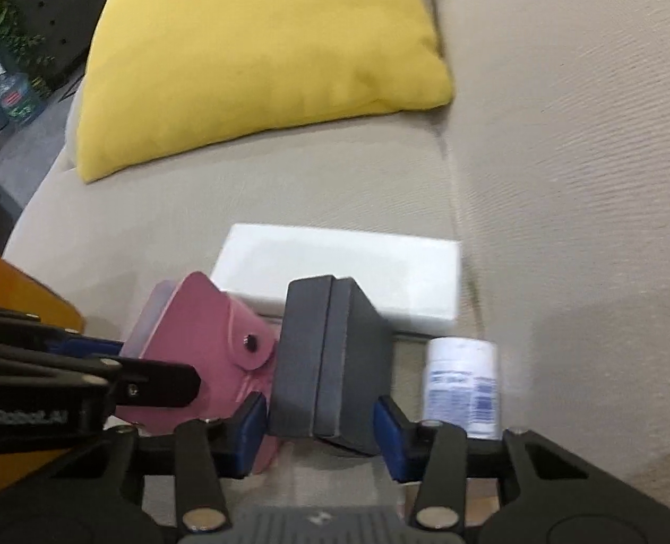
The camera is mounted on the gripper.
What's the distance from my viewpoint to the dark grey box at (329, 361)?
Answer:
13.8cm
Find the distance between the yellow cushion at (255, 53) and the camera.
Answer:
32.2cm
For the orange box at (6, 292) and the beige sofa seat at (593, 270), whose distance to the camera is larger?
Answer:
the orange box
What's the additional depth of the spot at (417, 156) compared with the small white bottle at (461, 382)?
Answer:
12.7cm
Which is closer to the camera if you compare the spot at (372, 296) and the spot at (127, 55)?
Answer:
the spot at (372, 296)
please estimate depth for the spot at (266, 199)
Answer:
32.4cm
